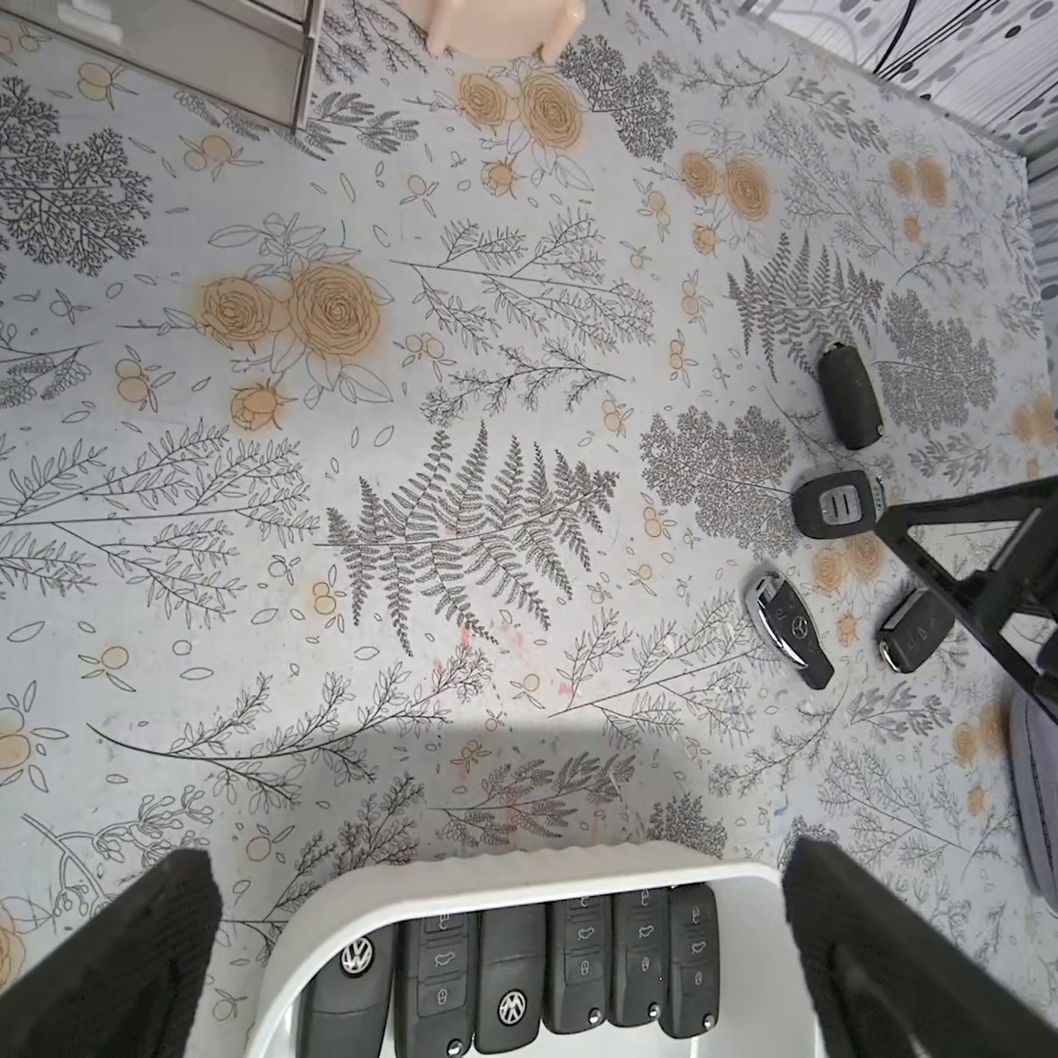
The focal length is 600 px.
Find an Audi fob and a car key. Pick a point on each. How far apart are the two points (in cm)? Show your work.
Audi fob: pixel (437, 942), depth ≈ 24.6 cm
Car key: pixel (696, 957), depth ≈ 29.7 cm
Offset across the image ≈ 13.0 cm
Depth offset = 29.7 - 24.6 = 5.1 cm
Total distance = √(offset across the image² + depth offset²) = √(13.0² + 5.1²) = 14.0 cm
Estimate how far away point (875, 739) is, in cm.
39.3
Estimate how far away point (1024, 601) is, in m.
0.227
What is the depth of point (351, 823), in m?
0.255
